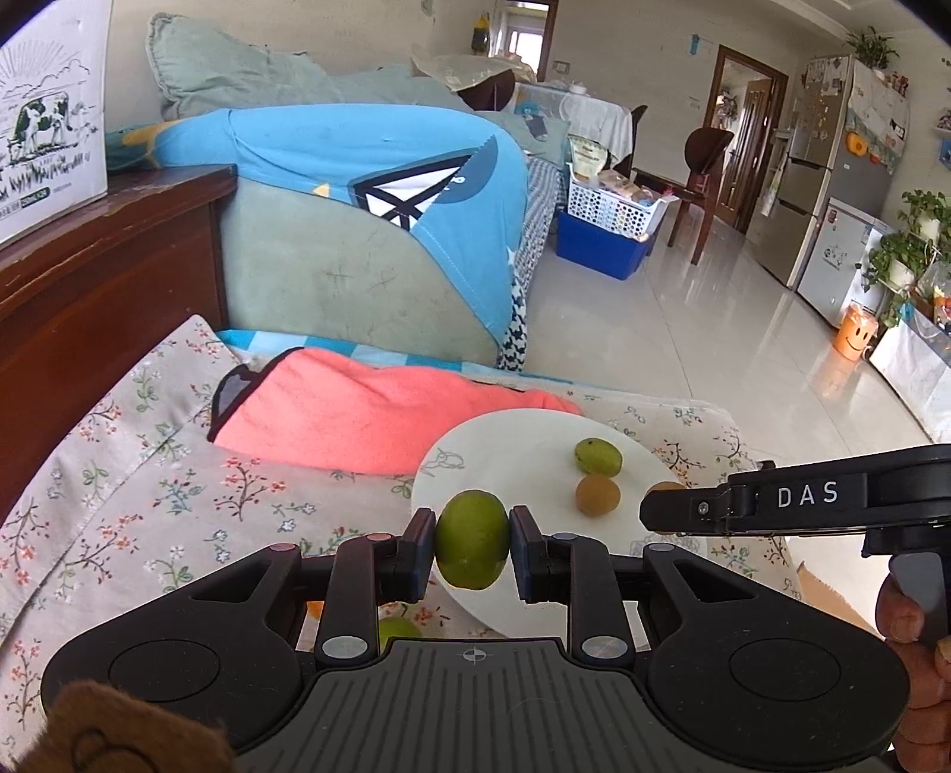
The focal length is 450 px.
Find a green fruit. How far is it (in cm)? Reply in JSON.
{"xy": [471, 540], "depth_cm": 13.2}
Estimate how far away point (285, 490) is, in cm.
28.0
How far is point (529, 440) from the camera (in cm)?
34.3
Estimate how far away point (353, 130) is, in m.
0.33
